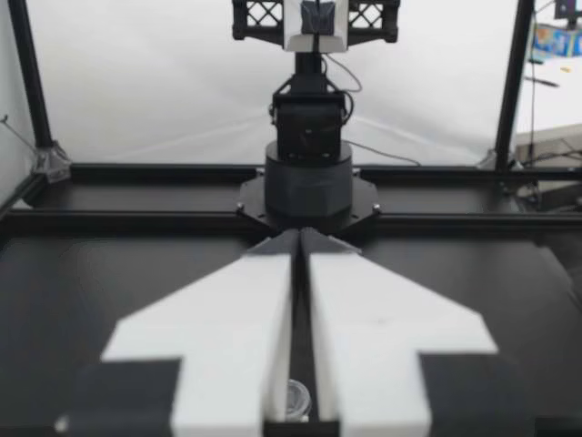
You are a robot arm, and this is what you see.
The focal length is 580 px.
**Question:** Work out which of the spot at 473,218 and the spot at 258,147 is closer to the camera. Format: JSON
**Answer:** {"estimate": "spot at 473,218"}

**Question:** Depth to the spot at 462,219, please. Report lengths in mm. Format: JSON
**Answer:** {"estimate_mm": 750}

**Question:** For this image, is the camera closer to the spot at 419,229 or not, when compared with the spot at 481,98? Format: JSON
**Answer:** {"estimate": true}

**Question:** What's the z-distance of the spot at 522,44 from the camera? Report lengths in mm. Format: JSON
**Answer:** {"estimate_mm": 822}

**Question:** distance from camera to the spot at 500,32? Report lengths in mm. Format: JSON
**Answer:** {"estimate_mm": 842}

**Question:** Please determine how far apart the spot at 258,147 and the spot at 522,44 are. Report lengths in mm. Format: JSON
**Answer:** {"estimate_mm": 425}

